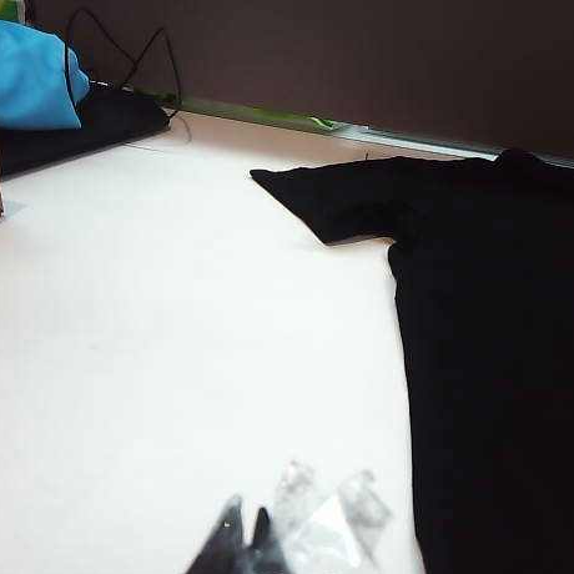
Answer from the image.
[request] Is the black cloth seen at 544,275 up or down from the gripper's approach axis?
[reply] down
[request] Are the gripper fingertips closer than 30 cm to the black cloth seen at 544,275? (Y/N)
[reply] N
